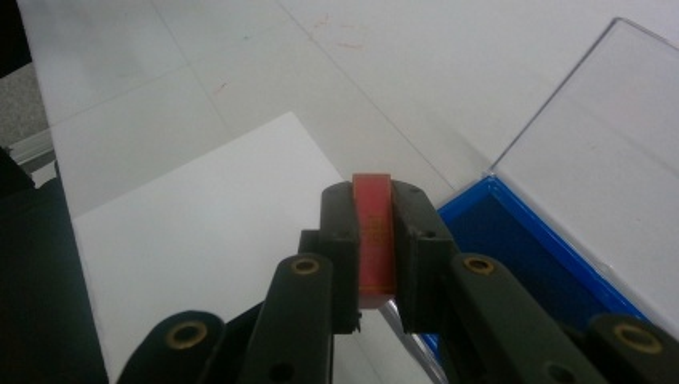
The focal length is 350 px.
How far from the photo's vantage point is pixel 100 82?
10.31 inches

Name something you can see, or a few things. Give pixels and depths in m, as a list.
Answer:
- small flat red block [373,229]: 0.095 m
- shallow blue plastic box [519,247]: 0.163 m

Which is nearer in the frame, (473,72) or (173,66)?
(473,72)

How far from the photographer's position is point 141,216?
0.201 metres

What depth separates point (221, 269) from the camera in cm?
18.2

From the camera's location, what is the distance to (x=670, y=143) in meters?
0.203

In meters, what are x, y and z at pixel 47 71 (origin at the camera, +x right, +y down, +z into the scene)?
(-0.229, -0.096, 0.271)

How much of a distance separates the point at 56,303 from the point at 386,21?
0.936 ft

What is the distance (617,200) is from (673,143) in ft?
0.190

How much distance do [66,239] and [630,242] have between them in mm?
310

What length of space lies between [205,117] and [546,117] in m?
0.223

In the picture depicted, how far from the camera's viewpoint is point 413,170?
20.5 cm

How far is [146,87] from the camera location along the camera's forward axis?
10.08 inches

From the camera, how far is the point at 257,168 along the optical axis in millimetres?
212

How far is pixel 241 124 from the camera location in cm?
23.2

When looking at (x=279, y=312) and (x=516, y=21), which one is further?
(x=516, y=21)

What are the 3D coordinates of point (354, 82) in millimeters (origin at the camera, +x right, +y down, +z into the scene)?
(12, -78, 244)

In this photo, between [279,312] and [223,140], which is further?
[223,140]
